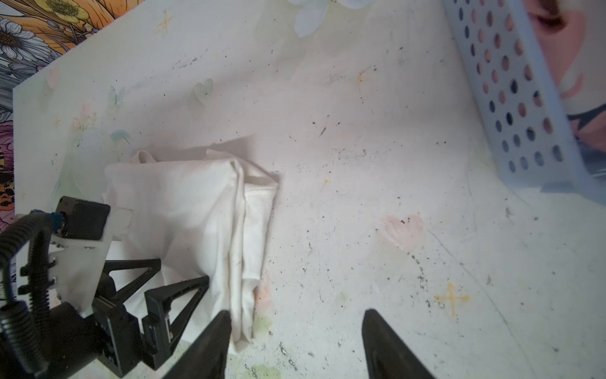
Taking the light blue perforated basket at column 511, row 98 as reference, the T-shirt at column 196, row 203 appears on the left side in the photo.
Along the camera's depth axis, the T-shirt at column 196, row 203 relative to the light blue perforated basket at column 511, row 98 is farther.
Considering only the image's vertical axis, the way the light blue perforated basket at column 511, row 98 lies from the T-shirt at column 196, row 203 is up.
